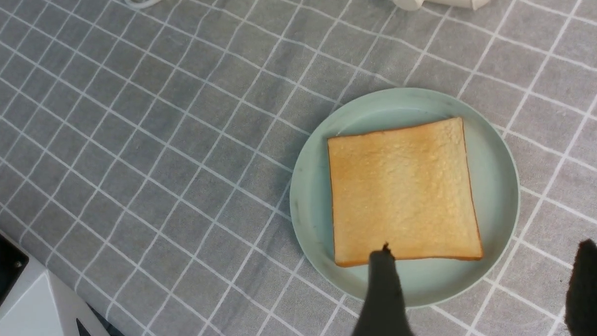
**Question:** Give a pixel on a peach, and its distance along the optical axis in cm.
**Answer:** Can't see any peach

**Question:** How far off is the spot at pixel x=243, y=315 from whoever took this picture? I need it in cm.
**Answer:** Around 40.1 centimetres

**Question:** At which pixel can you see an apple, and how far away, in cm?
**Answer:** Apple not visible

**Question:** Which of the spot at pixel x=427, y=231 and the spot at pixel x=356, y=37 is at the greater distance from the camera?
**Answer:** The spot at pixel x=356, y=37

